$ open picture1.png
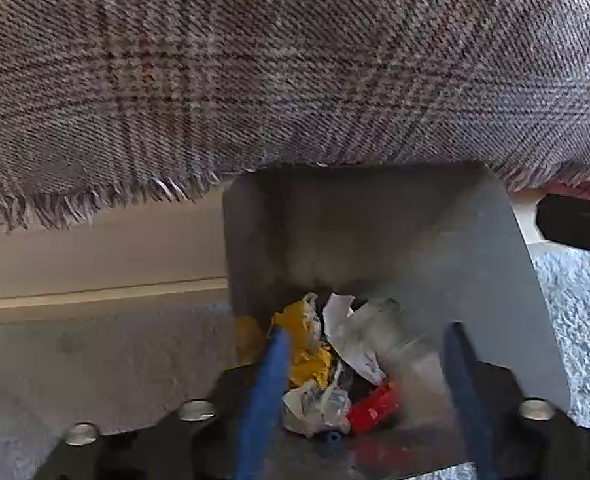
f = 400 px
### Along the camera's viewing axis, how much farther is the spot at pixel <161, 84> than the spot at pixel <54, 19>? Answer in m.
0.043

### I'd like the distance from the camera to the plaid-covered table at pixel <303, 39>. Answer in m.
0.152

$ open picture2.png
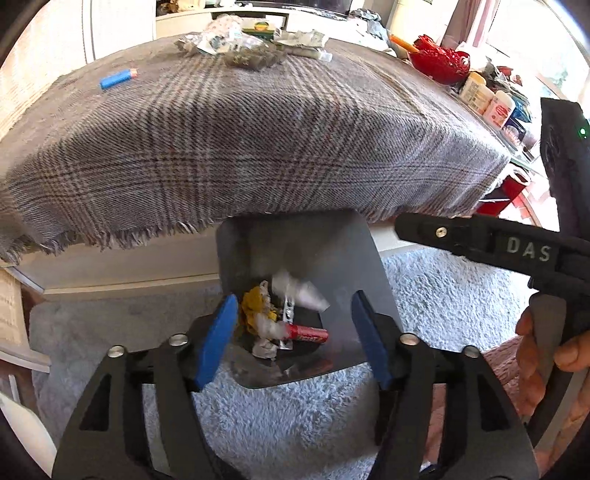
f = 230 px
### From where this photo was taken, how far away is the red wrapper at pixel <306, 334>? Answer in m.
0.210

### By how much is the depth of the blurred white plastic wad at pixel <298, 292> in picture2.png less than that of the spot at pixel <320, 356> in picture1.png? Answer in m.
0.144

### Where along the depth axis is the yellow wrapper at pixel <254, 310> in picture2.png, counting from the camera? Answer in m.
0.213

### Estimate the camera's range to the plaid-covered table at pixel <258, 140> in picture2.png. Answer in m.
0.162

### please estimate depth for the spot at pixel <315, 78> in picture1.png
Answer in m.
0.172

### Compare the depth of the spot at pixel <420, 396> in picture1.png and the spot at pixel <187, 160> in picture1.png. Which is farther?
spot at pixel <420, 396> in picture1.png

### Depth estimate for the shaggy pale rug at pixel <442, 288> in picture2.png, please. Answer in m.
0.540

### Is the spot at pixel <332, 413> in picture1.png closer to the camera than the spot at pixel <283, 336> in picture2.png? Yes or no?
no

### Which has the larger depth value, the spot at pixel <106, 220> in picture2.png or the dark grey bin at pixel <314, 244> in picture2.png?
dark grey bin at pixel <314, 244> in picture2.png

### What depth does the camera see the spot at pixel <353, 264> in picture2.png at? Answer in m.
0.263

